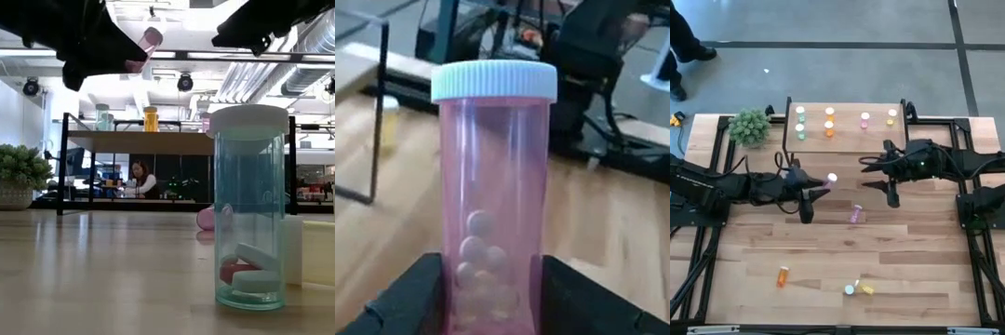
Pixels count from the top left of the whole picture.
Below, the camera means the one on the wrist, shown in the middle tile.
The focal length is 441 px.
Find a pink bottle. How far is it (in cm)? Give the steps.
Position in the image: (493, 210)
Edges: (442, 213), (541, 213)
Size in pixels = 541 - 442 = 99 px
Real size ≈ 2.1 cm
Distance from the camera = focal length × real size / size in pixels = 441 × 2.1 / 99 = 9.4 cm
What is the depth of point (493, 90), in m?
0.086
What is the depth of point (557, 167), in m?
0.563
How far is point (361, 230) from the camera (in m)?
0.416
